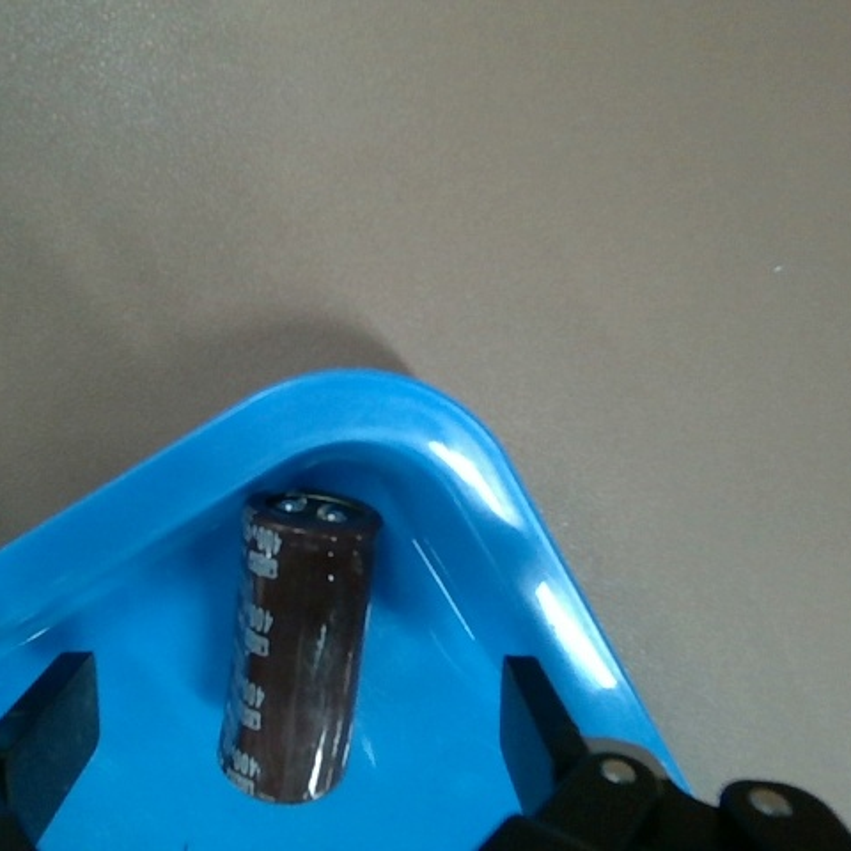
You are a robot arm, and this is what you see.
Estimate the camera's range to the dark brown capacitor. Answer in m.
0.134 metres.
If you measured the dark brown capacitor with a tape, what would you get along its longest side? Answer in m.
0.064 metres.
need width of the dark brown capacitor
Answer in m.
0.025 metres.
